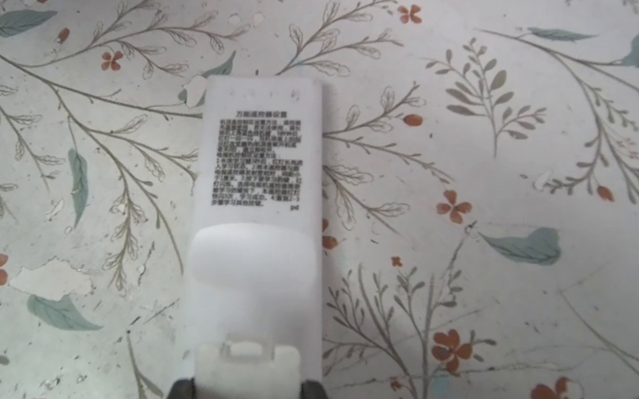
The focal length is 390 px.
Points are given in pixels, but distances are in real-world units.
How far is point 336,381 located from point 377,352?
0.02m

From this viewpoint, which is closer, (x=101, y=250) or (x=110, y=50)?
(x=101, y=250)

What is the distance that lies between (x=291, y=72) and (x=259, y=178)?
5.9cm

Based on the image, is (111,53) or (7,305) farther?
(111,53)

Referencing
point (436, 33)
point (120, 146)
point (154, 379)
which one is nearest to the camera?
point (154, 379)

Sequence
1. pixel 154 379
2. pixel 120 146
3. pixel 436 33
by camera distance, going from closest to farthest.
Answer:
pixel 154 379
pixel 120 146
pixel 436 33

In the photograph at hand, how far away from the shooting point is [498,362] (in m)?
0.15

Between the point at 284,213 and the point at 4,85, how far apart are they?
15.3 cm

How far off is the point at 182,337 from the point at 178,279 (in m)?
0.02

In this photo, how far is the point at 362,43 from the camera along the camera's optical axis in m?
0.19

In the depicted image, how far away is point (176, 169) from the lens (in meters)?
0.16

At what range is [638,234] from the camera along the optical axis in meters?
0.17

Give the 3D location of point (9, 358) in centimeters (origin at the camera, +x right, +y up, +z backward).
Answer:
(-11.5, -5.6, -12.7)

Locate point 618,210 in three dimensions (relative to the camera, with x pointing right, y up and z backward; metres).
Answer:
(0.111, -0.003, -0.171)

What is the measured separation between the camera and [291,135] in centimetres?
15.3

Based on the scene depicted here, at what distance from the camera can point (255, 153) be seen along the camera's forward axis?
149mm

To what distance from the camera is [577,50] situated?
196 mm

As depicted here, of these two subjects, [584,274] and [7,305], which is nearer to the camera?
[7,305]

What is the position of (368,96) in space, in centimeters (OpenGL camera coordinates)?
(2.0, 4.4, -17.8)

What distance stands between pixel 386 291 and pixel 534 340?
0.05 metres

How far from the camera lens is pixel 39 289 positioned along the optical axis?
0.446 ft

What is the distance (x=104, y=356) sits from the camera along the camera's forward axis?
5.18 inches

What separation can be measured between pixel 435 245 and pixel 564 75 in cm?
9.7
